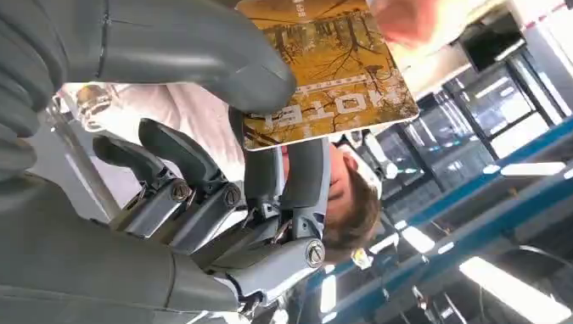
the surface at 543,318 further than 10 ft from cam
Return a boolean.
False
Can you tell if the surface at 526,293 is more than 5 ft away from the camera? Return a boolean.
True
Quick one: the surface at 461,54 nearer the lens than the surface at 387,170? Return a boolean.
False
